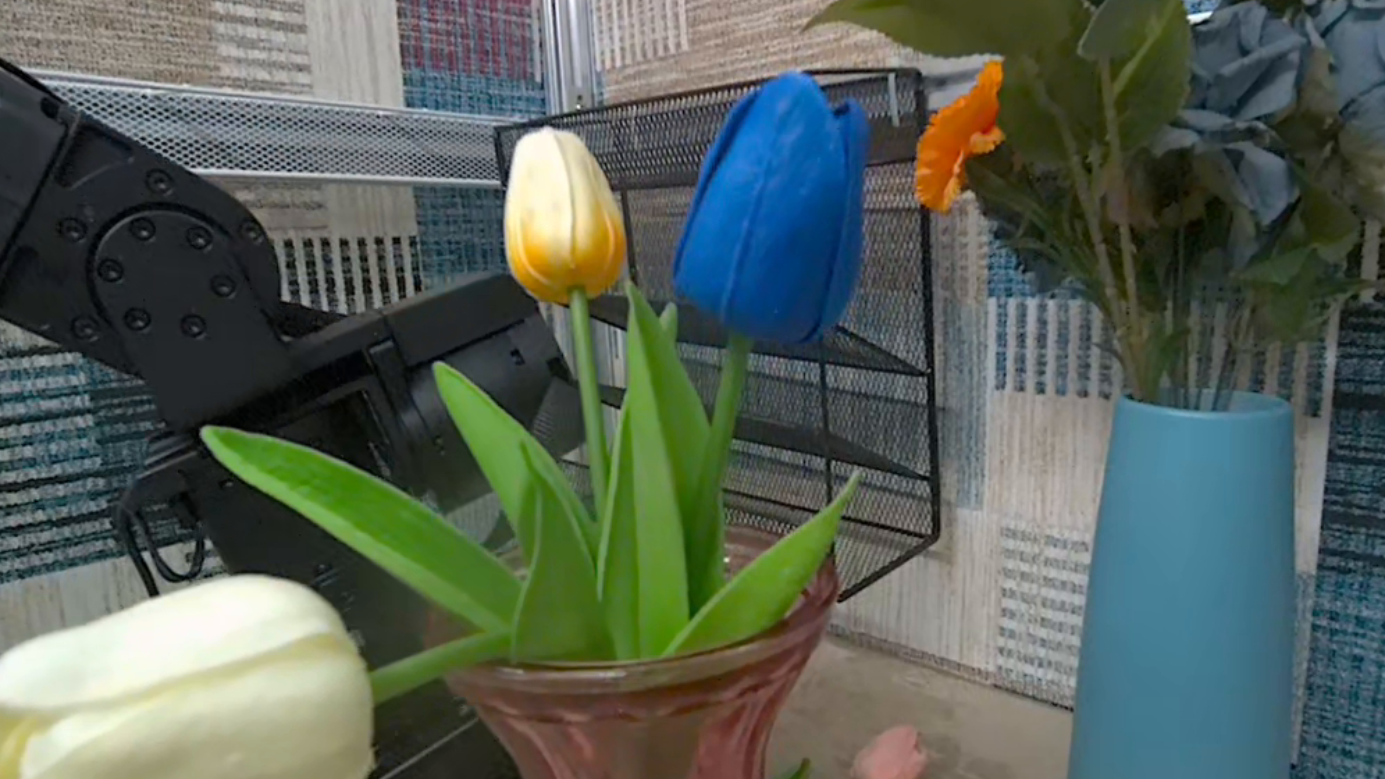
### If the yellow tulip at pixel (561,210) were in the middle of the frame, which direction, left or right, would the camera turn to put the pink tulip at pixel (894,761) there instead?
right

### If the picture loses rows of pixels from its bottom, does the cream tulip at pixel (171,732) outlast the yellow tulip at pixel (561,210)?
no

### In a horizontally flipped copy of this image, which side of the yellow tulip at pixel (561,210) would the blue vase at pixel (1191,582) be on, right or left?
left

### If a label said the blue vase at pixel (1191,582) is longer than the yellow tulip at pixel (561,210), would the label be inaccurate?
no

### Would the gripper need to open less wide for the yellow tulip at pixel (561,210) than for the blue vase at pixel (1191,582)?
yes

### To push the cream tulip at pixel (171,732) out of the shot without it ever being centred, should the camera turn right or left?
right

